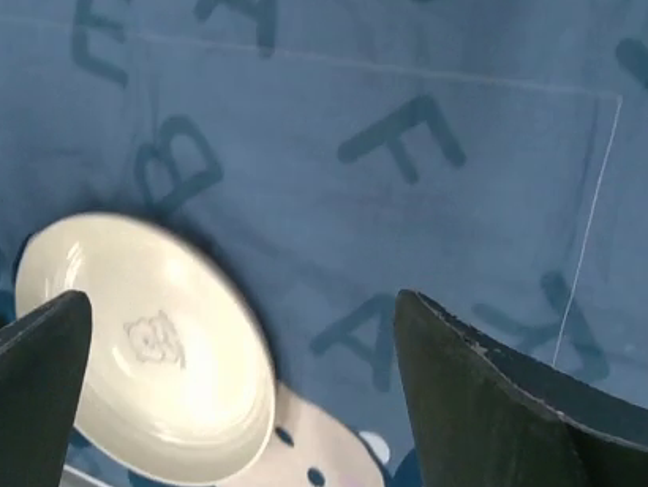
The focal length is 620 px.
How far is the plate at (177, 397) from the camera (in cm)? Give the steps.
True size ≈ 19.3 cm
Opposite edges: (84, 215), (221, 481)
Size in the image = √((221 − 84)² + (481 − 215)²) = 299 px
Depth = focal length × true size / size in the image = 620 × 19.3 / 299 = 40.0 cm
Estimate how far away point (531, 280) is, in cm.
28.9
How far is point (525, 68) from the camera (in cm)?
26.0
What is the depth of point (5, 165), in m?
0.42
